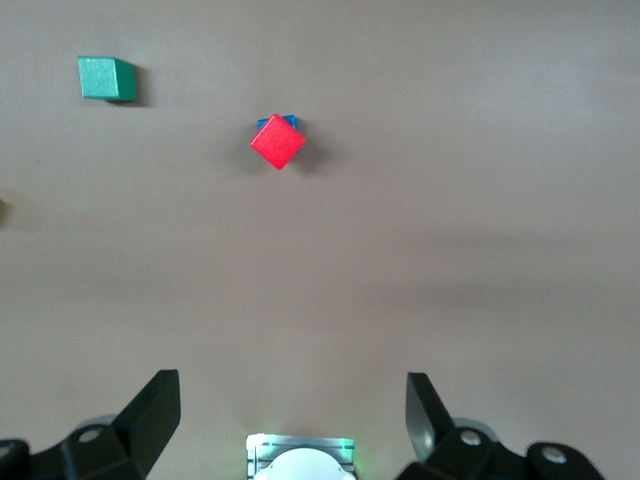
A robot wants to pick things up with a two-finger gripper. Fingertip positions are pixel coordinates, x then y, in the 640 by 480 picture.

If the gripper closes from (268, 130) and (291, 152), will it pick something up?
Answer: No

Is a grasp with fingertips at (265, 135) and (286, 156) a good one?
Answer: No

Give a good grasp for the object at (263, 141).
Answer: [[258, 122], [301, 160]]

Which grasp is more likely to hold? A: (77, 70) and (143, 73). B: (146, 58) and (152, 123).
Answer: A

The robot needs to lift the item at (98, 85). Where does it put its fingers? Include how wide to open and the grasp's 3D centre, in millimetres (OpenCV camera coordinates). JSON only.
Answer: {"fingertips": [[105, 45], [119, 115]], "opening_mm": 89, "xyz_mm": [-285, -218, 520]}

